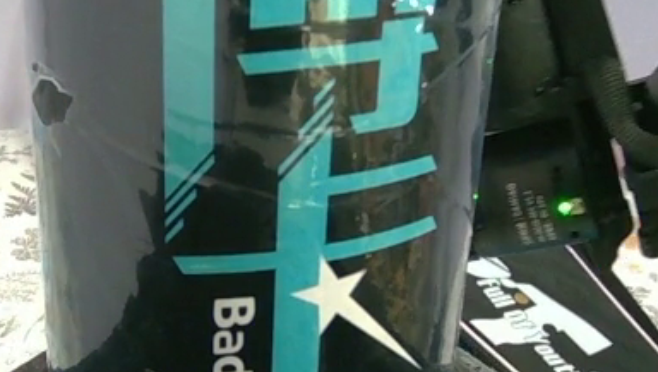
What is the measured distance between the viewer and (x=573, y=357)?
535mm

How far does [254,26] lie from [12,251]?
52.9 cm

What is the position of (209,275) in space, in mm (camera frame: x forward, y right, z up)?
(83, -14, -10)

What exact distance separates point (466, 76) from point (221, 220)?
3.5 cm

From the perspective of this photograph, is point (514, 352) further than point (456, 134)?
Yes

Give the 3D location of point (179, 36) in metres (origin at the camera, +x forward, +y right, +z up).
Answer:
(0.078, -0.016, 0.015)

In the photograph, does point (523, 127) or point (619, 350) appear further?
point (619, 350)

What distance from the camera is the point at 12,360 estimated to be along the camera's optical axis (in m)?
0.45

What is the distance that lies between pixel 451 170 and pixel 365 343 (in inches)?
0.95

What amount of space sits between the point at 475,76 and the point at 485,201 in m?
0.21

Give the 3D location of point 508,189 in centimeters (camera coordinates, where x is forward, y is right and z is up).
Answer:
(29.7, 6.9, -0.2)

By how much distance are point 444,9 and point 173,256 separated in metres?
0.04

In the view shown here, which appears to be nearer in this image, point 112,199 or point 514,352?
point 112,199

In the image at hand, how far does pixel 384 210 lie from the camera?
87 mm

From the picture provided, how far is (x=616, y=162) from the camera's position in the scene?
30.1 cm

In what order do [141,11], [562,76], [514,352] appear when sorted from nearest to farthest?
[141,11] → [562,76] → [514,352]

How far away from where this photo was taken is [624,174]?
276mm

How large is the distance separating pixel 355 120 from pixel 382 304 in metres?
0.02

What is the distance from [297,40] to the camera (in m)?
0.08

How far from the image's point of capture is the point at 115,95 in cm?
8.1

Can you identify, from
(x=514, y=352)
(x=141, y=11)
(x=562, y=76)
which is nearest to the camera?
(x=141, y=11)

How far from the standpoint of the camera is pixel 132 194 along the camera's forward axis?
83 millimetres

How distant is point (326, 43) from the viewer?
8.0 cm
